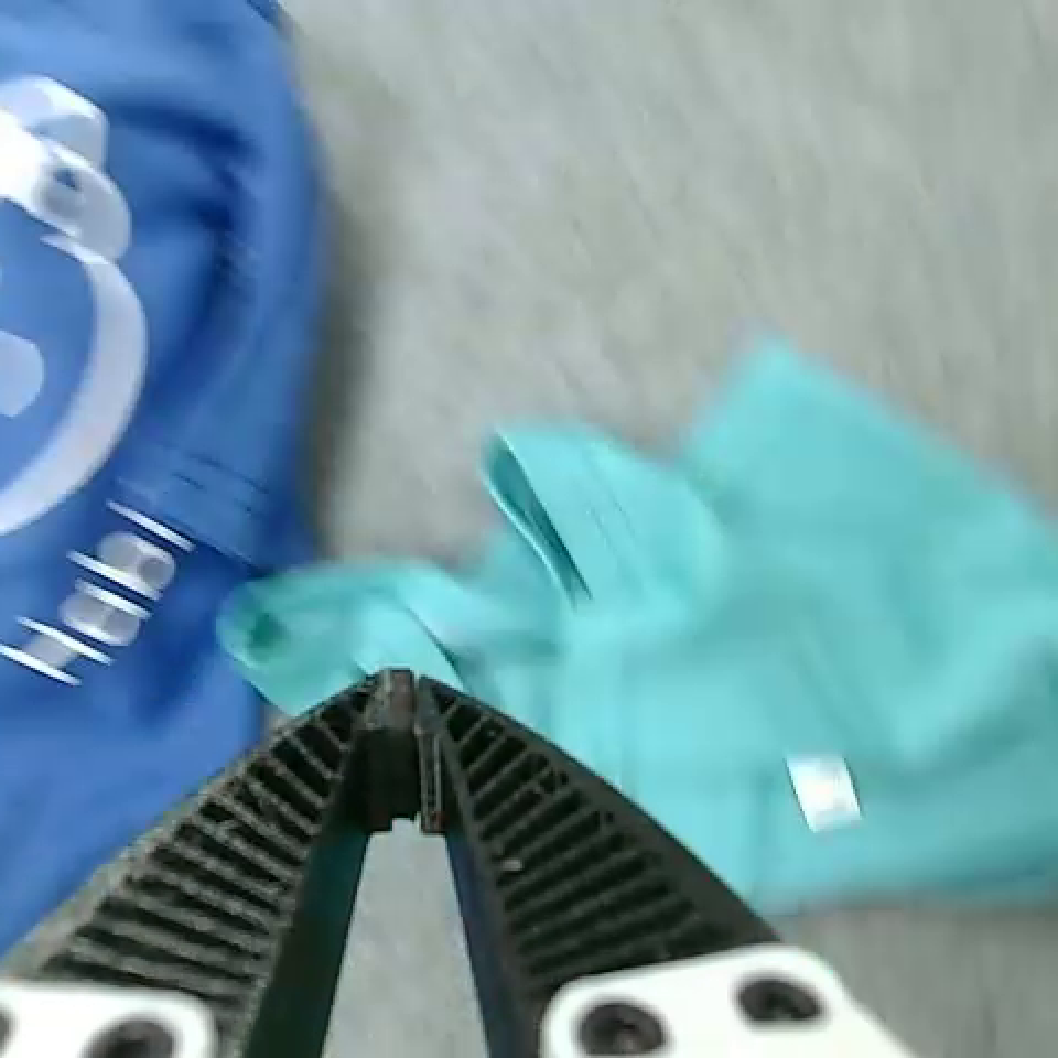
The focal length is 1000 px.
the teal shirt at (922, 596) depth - 28 centimeters
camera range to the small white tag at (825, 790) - 27 centimeters
